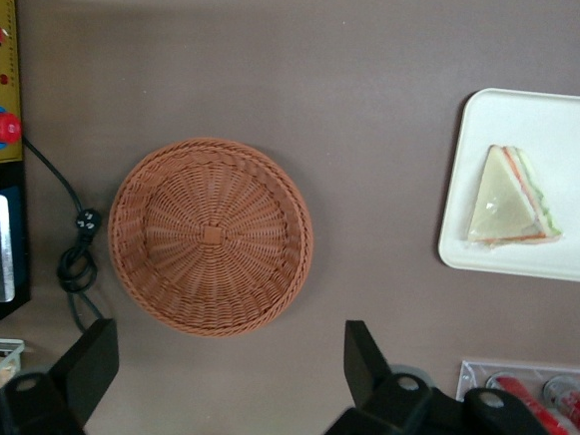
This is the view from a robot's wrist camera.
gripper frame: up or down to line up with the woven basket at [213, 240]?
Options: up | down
down

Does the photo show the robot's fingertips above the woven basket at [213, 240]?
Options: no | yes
no

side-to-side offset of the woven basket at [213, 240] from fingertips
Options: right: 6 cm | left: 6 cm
left: 6 cm

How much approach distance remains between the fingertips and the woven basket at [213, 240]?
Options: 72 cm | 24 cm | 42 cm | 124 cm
42 cm

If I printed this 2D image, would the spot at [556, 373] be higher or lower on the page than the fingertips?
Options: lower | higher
lower

